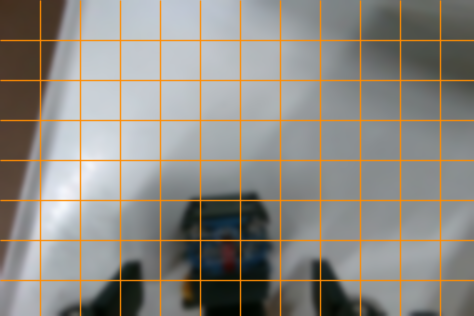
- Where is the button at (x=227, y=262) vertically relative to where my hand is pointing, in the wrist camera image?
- up 1.3 cm
